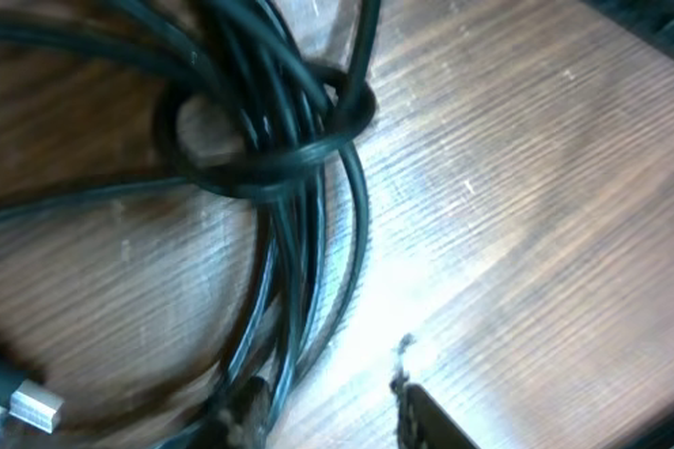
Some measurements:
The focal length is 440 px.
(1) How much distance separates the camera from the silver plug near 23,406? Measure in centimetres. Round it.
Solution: 11 centimetres
